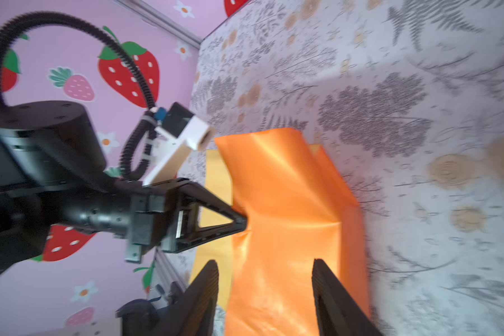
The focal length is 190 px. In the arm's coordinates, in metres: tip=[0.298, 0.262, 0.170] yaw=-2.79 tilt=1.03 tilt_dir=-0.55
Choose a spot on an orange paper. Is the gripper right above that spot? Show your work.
Orange paper: at (297, 202)
Going straight down, the gripper lands at: (374, 246)
Error right in the image ≈ -0.025 m
Error up in the image ≈ 0.038 m
Image right, in the arm's axes = (cos(yaw), sin(yaw)) = (cos(-2.79), sin(-2.79)) = (-0.939, -0.344)
Image up, in the arm's axes = (-sin(yaw), cos(yaw)) = (0.344, -0.939)
Move = error right × image right + error up × image up = -0.025 × (-0.939, -0.344) + 0.038 × (0.344, -0.939) = (0.037, -0.027) m
Goal = tip + move = (0.298, 0.262) + (0.037, -0.027) = (0.335, 0.235) m
Length of the move = √(0.037² + (-0.027)²) = 0.046 m
Lined up (within 0.02 m)? 0.046 ≥ 0.02, so no
